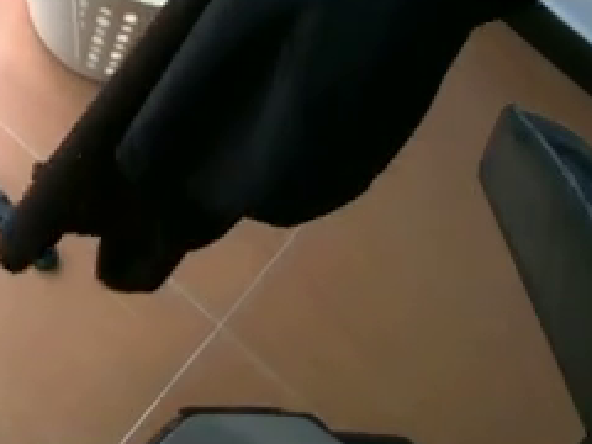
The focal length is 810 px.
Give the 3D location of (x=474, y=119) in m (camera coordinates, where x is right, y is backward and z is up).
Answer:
(0.310, -1.519, 0.187)

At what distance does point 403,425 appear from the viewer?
51.50 inches

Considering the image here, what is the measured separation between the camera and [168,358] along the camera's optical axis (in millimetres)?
1183

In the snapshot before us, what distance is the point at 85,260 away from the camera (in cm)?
116.0

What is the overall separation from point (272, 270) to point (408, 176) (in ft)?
1.019

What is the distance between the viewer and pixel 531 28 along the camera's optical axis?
1596mm

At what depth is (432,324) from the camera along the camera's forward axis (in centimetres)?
137.7

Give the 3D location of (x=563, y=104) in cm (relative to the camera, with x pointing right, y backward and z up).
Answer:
(48.5, -160.3, 22.3)

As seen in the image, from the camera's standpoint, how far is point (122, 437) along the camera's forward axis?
1130 mm

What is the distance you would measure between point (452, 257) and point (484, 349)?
0.155m

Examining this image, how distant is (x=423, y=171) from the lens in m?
1.446

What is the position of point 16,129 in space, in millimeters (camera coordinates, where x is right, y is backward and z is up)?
(-426, -1160, 141)

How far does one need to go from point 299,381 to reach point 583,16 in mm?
854

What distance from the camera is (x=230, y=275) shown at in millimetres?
1252

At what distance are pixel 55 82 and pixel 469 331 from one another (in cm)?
78.7

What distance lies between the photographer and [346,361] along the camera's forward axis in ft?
4.261
